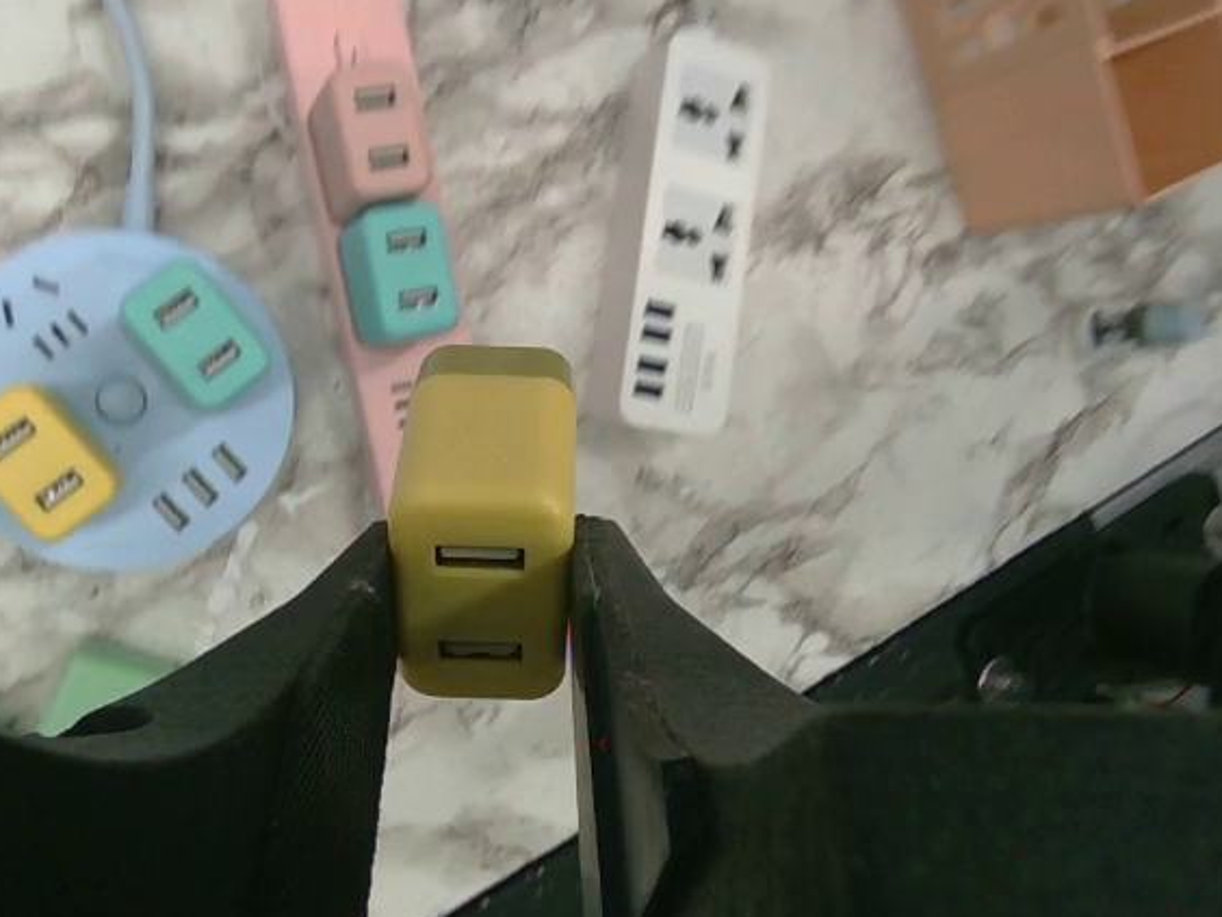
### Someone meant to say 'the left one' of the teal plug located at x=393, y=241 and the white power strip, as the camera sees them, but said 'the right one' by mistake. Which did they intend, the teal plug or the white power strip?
the teal plug

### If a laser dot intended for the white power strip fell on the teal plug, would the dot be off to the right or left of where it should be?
left

